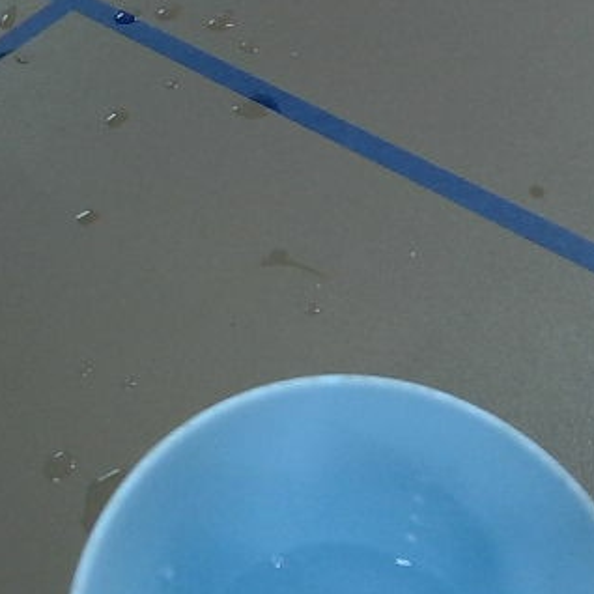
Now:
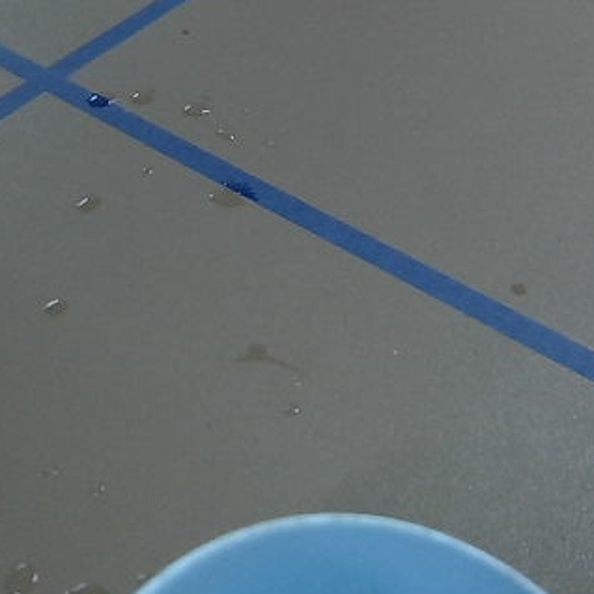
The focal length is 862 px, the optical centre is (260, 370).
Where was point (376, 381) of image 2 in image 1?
[394, 282]
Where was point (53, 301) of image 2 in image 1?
[84, 212]
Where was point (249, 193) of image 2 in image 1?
[272, 104]
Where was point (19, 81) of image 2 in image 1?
[47, 1]
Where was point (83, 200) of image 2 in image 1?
[110, 115]
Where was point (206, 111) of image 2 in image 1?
[229, 25]
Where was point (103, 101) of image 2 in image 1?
[129, 18]
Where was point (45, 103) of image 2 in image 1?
[73, 22]
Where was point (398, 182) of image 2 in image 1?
[419, 89]
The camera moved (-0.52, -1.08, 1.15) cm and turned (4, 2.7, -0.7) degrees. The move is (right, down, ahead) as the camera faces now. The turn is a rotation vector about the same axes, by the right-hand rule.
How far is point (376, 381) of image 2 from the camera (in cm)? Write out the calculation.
Match in image 1: (394, 282)
Lens distortion: small
Without the rotation = (394, 282) rotated by (-4, -2.7, 0.7) degrees = (353, 344)
Shift in y = 344 - 381 = -37 px
Pixels from centre = 344 - 370 = -26 px
Depth = (focal length · move down - pixels from centre · move ahead) / shift = (862 · (-1.08) - (-26) · 1.15) / (-37) = (-930.96 - (-29.9)) / (-37) = -901.06 / (-37) = 24.4 cm
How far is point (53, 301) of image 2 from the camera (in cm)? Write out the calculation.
Match in image 1: (84, 212)
Lens distortion: small
Without the rotation = (84, 212) rotated by (-4, -2.7, 0.7) degrees = (45, 270)
Shift in y = 270 - 301 = -31 px
Pixels from centre = 270 - 370 = -100 px
Depth = (focal length · move down - pixels from centre · move ahead) / shift = (862 · (-1.08) - (-100) · 1.15) / (-31) = (-930.96 - (-115)) / (-31) = -815.96 / (-31) = 26.3 cm
